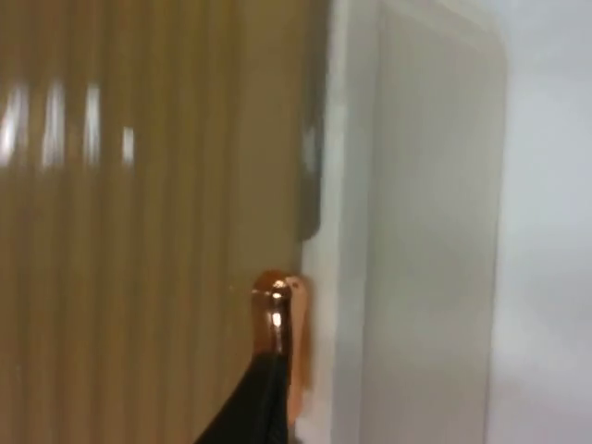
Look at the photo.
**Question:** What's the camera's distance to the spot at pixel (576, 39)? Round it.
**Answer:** 23 cm

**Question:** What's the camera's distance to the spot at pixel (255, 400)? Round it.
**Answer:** 9 cm

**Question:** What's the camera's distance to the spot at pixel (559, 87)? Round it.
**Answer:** 24 cm

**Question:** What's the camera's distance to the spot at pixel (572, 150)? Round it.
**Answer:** 23 cm

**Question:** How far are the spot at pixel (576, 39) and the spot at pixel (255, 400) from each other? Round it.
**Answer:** 21 cm

